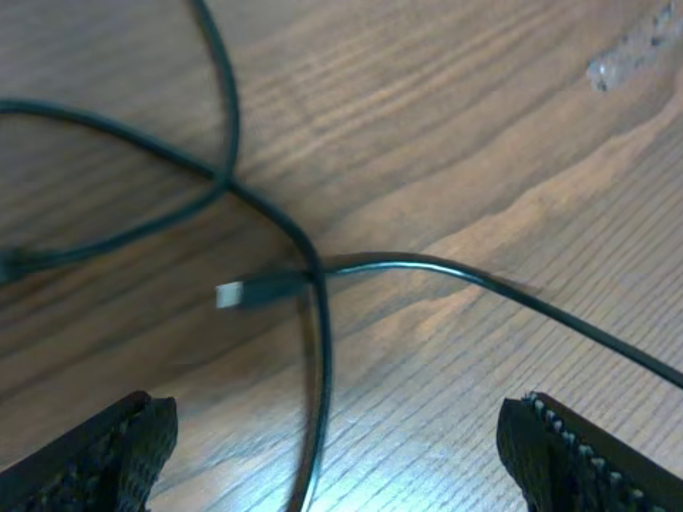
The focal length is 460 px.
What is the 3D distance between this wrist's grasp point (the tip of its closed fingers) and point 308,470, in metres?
0.068

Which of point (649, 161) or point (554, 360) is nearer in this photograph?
point (554, 360)

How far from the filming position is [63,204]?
0.491 ft

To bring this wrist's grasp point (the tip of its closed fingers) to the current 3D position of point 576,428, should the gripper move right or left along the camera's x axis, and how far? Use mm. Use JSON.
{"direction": "right", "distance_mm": 41}

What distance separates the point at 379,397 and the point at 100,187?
0.119 meters

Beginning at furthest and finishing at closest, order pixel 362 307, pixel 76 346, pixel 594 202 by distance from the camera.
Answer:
pixel 594 202 → pixel 362 307 → pixel 76 346

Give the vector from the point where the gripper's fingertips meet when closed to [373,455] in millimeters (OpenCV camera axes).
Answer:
(12, 35, 63)

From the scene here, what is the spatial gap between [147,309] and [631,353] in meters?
0.189

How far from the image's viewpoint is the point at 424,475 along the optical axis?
16.1 centimetres

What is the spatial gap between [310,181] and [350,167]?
0.017 metres

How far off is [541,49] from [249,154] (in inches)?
5.64

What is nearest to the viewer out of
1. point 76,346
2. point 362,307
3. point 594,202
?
point 76,346

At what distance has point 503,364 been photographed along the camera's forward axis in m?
0.176

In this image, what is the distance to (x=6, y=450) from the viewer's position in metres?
0.133

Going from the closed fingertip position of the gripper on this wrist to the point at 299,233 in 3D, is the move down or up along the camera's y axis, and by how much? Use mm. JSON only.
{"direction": "up", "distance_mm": 42}

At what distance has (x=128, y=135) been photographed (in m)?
0.157

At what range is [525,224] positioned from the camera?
0.190m

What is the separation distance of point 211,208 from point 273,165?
0.091 feet

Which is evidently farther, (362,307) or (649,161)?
(649,161)

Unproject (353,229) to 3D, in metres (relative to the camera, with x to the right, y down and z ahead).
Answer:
(0.004, -0.010, 0.172)

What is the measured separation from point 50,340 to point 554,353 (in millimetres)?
179

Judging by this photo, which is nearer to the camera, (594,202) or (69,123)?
(69,123)

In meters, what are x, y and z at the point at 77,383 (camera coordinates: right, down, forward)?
(-0.081, 0.039, 0.141)

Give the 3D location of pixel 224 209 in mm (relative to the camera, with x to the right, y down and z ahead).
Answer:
(-41, -16, 162)

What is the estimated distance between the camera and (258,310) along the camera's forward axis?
0.158 metres

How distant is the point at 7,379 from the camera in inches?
5.39

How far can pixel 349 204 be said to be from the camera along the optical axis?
0.173 metres
